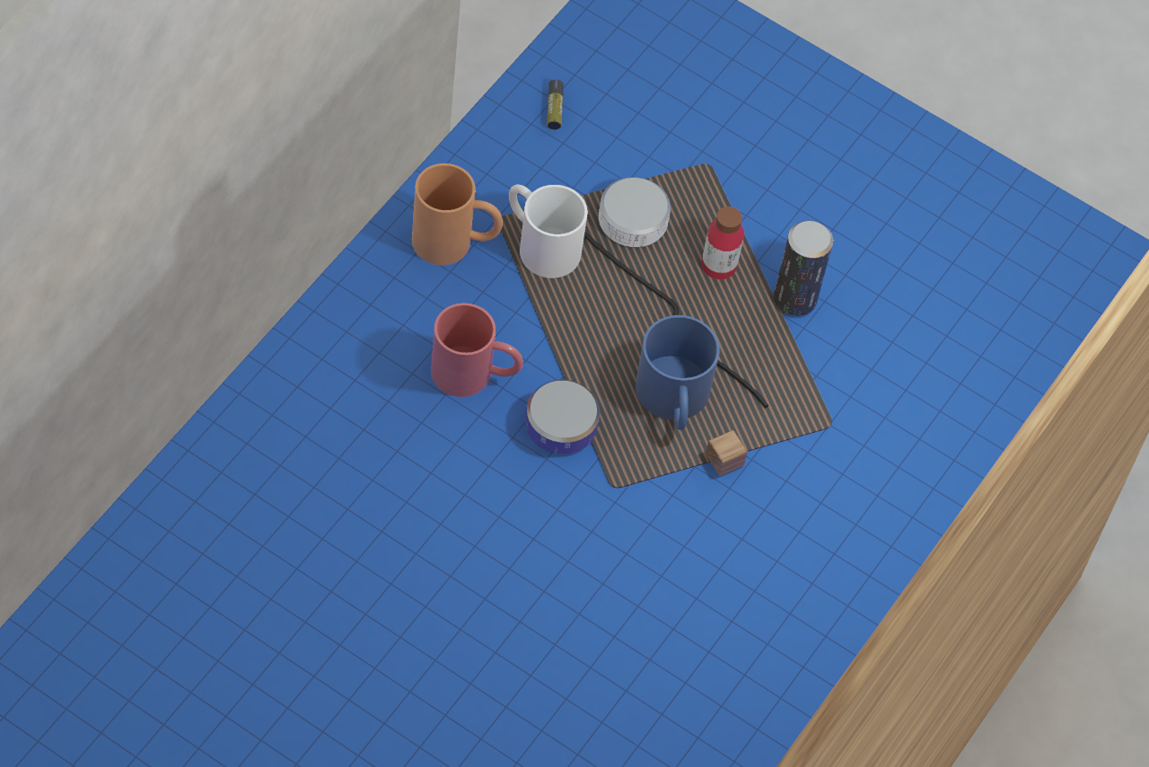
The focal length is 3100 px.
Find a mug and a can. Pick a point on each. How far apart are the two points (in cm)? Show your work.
Mug: at (677, 368), depth ≈ 366.2 cm
Can: at (802, 268), depth ≈ 362.8 cm
Difference across the image ≈ 18.7 cm
Depth difference = 366.2 - 362.8 = 3.4 cm
Distance = sqrt(difference across the image^2 + depth difference^2) = sqrt(18.7^2 + 3.4^2) = 19.0 cm
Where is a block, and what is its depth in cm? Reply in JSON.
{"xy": [726, 453], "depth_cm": 357.3}
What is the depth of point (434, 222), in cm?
364.6
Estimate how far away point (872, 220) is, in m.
3.806
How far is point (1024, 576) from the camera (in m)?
3.701
